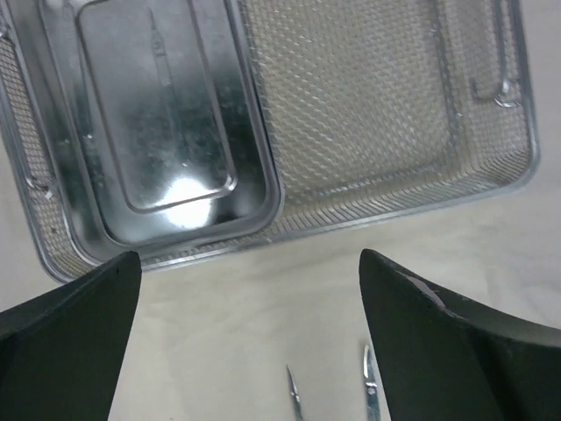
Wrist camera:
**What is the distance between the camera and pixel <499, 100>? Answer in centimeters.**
32.8

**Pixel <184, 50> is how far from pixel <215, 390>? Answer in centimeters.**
29.4

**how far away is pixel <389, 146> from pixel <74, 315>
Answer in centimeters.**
28.6

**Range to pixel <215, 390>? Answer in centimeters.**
33.5

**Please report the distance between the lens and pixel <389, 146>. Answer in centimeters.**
32.5

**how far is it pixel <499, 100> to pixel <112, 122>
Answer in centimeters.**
32.1

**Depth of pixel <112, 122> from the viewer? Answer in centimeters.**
30.0

